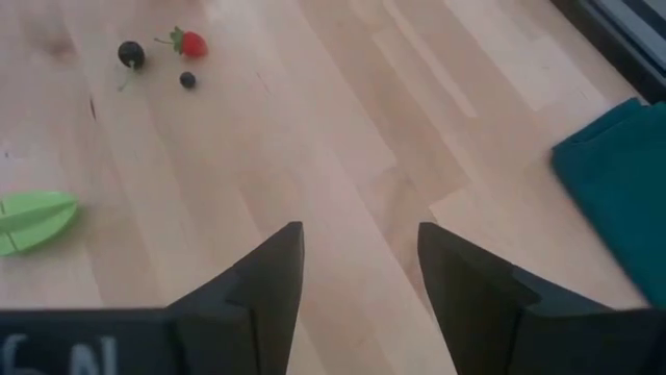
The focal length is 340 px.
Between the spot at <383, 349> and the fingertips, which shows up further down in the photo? the spot at <383, 349>
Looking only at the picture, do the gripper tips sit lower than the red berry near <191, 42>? yes
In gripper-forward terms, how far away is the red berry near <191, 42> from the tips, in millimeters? 278
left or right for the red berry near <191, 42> left
